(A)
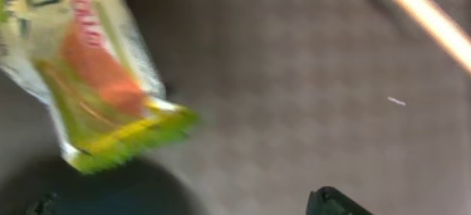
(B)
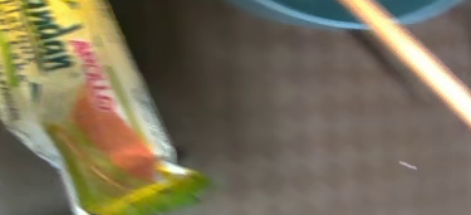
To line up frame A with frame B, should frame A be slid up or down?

down

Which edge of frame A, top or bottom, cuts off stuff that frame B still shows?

top

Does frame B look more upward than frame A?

yes

